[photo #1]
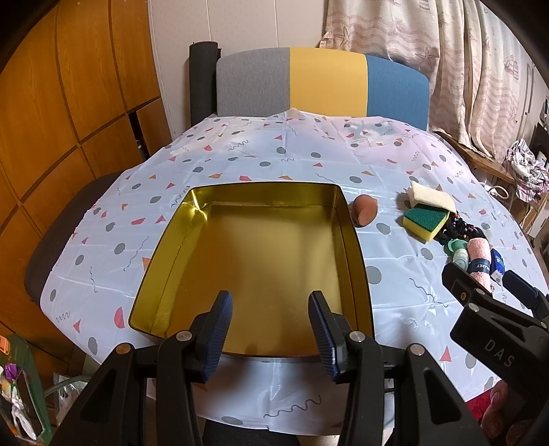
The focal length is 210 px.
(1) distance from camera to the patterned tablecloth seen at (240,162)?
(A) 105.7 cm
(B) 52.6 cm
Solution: (B)
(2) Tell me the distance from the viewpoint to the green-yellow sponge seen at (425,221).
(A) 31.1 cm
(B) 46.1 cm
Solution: (A)
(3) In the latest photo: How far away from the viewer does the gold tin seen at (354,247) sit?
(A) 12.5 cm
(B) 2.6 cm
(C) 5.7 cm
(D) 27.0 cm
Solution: (D)
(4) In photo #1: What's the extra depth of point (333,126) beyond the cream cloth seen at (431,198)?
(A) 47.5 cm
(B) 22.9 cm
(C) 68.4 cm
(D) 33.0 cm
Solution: (A)
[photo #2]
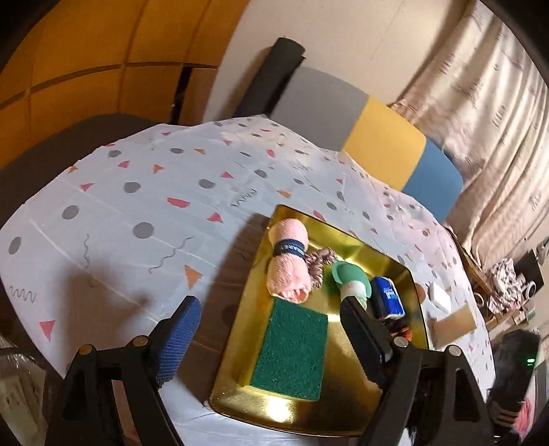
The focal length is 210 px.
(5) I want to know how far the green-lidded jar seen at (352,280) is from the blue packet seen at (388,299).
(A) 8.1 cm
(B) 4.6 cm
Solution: (A)
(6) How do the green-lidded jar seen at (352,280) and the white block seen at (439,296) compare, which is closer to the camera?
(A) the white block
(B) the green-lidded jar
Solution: (B)
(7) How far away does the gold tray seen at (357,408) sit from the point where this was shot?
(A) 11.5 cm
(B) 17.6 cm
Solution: (B)
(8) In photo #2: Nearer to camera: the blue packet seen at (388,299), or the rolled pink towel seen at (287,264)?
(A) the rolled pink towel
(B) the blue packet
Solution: (A)
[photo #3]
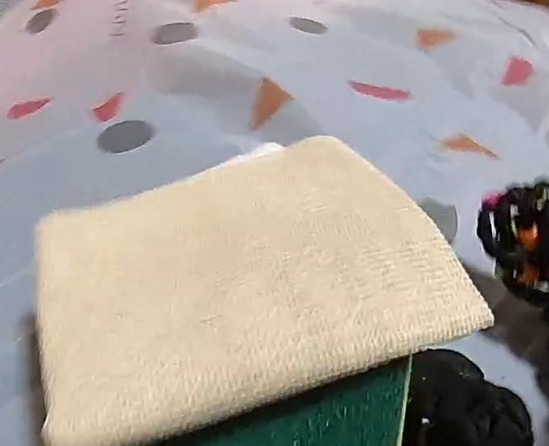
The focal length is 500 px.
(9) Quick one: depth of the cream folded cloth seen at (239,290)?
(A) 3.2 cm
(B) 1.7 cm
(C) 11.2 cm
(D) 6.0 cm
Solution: (C)
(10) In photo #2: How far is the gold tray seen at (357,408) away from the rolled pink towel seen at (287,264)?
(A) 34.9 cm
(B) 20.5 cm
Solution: (B)
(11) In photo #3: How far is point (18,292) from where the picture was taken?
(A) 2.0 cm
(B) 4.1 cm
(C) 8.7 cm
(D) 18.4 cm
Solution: (D)
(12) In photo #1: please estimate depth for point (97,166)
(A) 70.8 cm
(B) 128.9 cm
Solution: (A)
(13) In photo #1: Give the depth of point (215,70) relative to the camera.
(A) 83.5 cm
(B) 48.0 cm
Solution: (A)
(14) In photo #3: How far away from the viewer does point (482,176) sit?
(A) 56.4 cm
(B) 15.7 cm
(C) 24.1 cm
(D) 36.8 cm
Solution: (C)
